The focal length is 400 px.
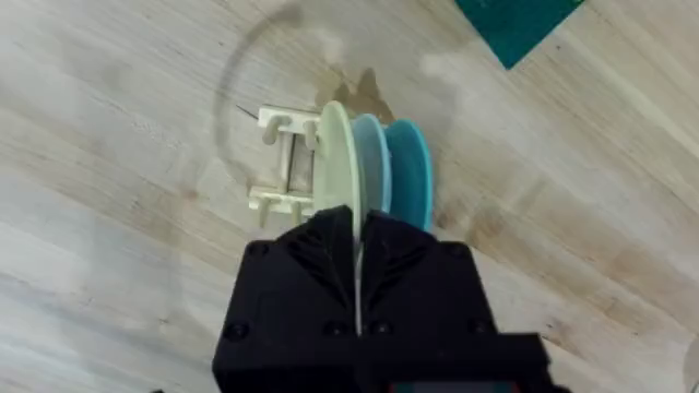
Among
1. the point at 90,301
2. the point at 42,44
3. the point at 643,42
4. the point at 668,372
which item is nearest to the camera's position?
the point at 42,44

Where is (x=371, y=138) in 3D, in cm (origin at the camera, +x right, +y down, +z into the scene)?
(1.1, -3.1, 23.7)

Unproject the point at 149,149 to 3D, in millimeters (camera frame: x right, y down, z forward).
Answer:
(-161, -33, 314)

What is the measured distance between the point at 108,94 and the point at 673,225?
1.690 ft

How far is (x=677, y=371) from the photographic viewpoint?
46.2cm

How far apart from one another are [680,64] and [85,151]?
0.489 meters

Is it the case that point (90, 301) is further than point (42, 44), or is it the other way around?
point (90, 301)

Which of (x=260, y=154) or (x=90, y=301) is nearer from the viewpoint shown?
(x=260, y=154)

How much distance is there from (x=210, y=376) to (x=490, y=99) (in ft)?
1.210

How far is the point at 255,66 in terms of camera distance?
30.1 cm

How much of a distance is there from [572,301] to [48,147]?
493mm

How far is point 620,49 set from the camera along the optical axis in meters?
0.325

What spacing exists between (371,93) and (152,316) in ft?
0.922

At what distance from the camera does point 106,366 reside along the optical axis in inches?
14.94

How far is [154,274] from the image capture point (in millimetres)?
352

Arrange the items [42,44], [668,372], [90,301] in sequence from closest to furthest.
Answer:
[42,44]
[90,301]
[668,372]

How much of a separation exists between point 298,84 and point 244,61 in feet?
0.142

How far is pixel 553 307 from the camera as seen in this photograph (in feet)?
1.346

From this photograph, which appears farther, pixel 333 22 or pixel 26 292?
pixel 26 292

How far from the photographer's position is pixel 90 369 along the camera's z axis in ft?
1.242

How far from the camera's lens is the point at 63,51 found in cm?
28.5

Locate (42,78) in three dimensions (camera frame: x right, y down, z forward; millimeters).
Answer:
(-226, -82, 289)

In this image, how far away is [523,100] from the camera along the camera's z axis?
1.088ft
